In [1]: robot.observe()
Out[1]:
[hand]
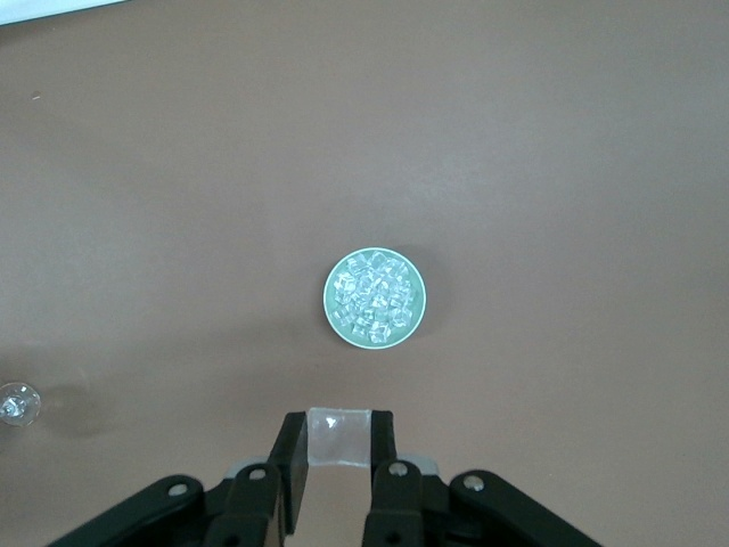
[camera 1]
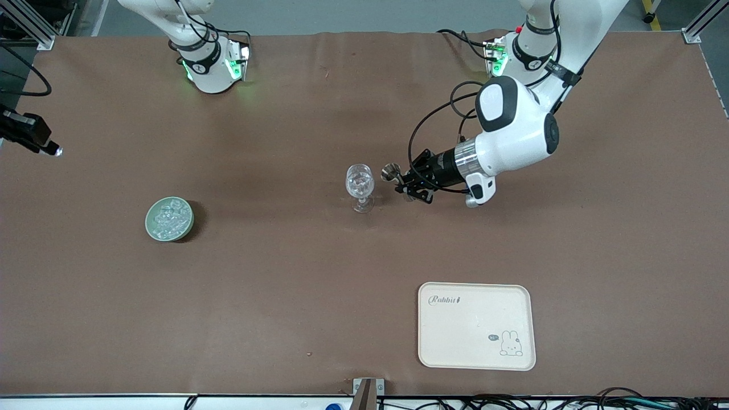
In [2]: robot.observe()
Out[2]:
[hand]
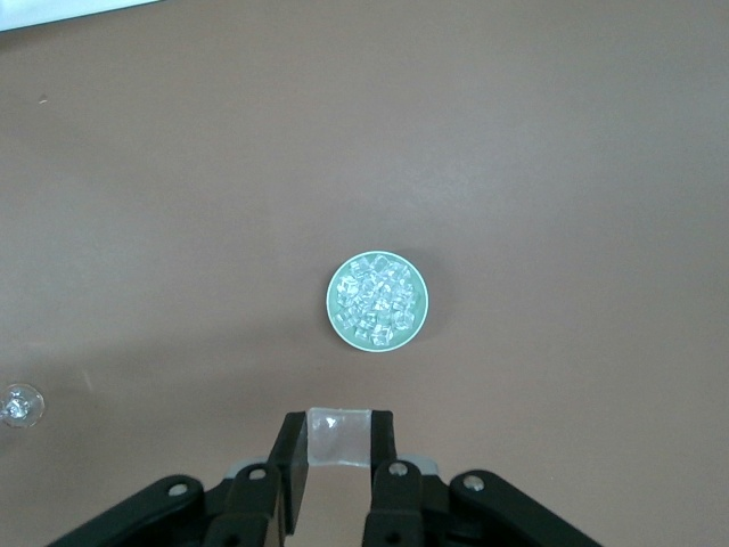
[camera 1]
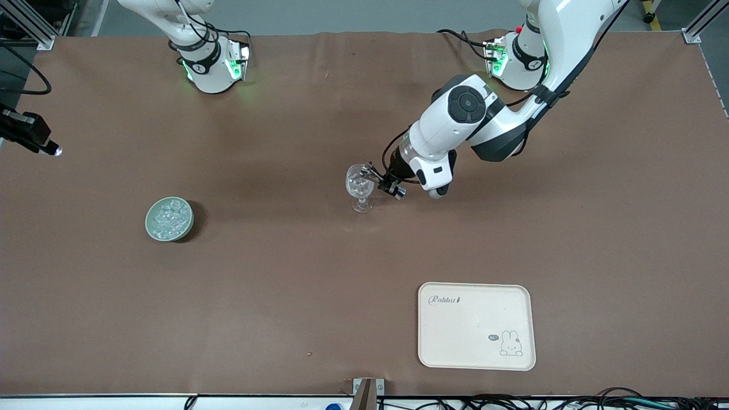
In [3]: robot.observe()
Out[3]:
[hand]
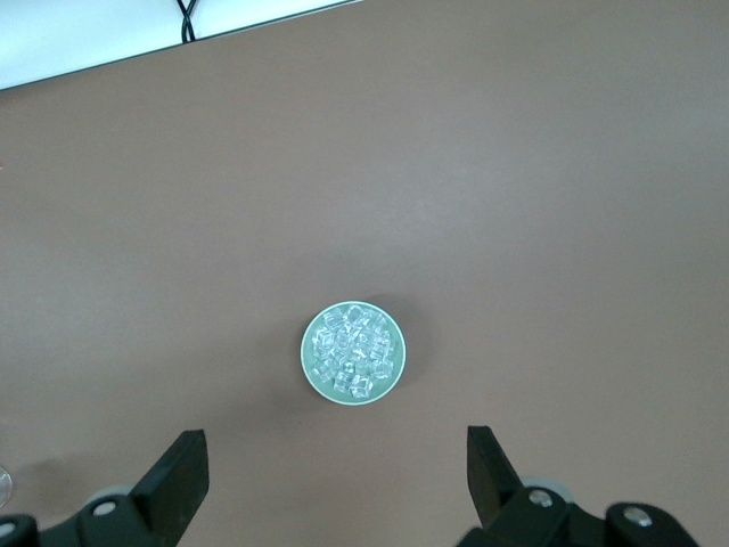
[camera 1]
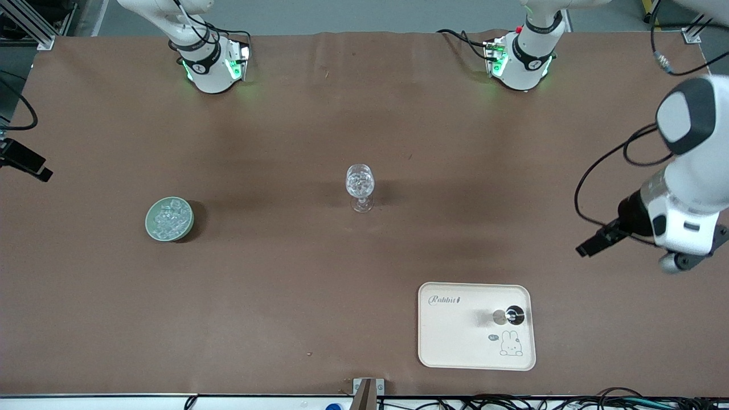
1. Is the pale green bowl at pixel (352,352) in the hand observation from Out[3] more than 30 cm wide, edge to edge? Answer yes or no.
No
